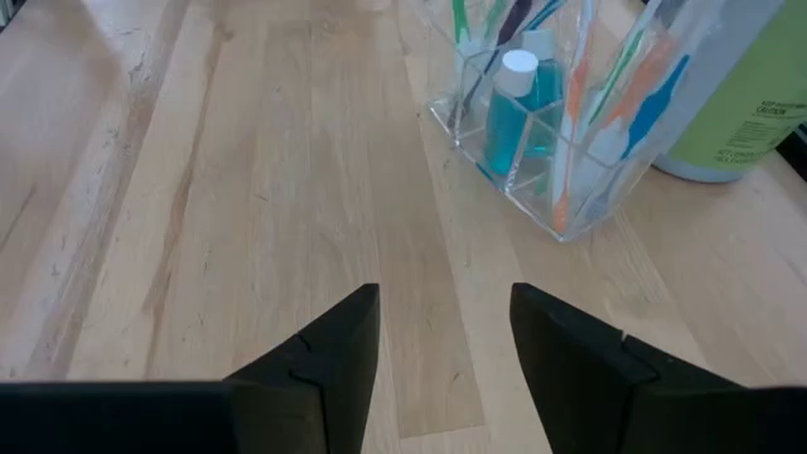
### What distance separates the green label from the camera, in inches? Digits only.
10.5

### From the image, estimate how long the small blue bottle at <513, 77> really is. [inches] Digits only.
3.6

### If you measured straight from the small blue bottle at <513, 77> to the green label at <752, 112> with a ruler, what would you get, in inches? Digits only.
6.3

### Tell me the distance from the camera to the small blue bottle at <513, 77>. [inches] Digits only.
10.1

